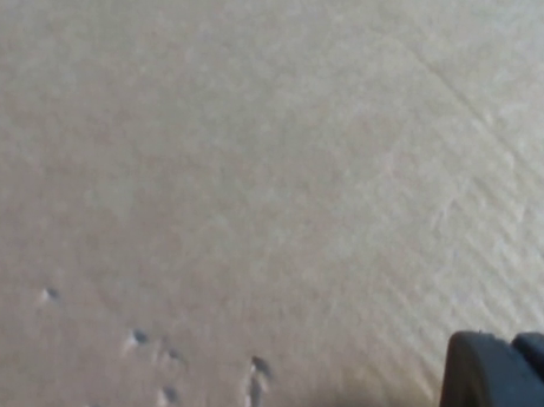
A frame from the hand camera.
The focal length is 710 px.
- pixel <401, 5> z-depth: 179 mm.
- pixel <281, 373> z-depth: 125 mm.
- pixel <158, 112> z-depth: 150 mm.
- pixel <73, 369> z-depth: 119 mm.
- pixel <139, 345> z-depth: 123 mm.
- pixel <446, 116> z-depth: 164 mm.
